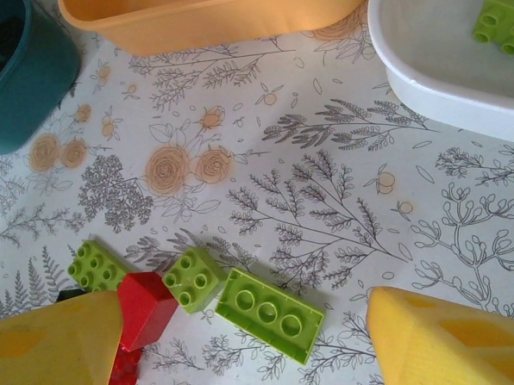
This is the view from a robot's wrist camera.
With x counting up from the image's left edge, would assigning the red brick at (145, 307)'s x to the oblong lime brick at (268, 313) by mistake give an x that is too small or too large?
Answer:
too small
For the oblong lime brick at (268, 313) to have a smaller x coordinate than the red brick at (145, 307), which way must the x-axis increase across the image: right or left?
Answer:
left
